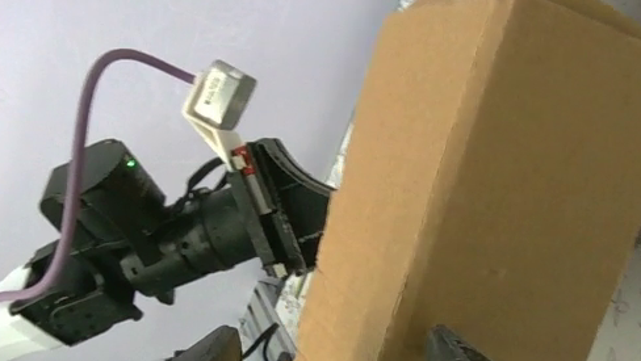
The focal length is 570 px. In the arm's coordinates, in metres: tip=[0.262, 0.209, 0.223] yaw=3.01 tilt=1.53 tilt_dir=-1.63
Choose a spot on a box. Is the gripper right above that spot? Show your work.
Box: pixel (520, 106)
Where the gripper would land: (383, 347)
Error right in the image ≈ 0.055 m
Error up in the image ≈ 0.046 m
Image right, in the arm's axes = (cos(yaw), sin(yaw)) = (cos(3.01), sin(3.01)) = (-0.991, 0.131)
Image up, in the arm's axes = (-sin(yaw), cos(yaw)) = (-0.131, -0.991)
Move = error right × image right + error up × image up = 0.055 × (-0.991, 0.131) + 0.046 × (-0.131, -0.991) = (-0.061, -0.038) m
New position = tip + move = (0.262, 0.209) + (-0.061, -0.038) = (0.201, 0.171) m
Distance to move = √((-0.061)² + (-0.038)²) = 0.072 m
Lined up (within 0.02 m)? 0.072 ≥ 0.02, so no
